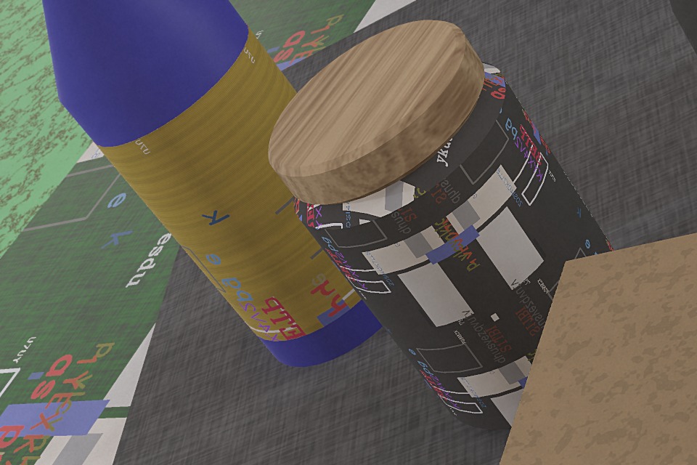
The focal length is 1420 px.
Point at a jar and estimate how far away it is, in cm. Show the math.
Position in the image: (436, 208)
Edges: (358, 293), (547, 146)
Size in pixels = sqrt((547 - 358)**2 + (293 - 146)**2) = 239 px
Actual size ~ 7.1 cm
Depth = focal length * actual size / size in pixels = 1420 * 7.1 / 239 = 42.2 cm
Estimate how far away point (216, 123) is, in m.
0.484
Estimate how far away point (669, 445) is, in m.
0.316
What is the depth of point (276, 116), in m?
0.498
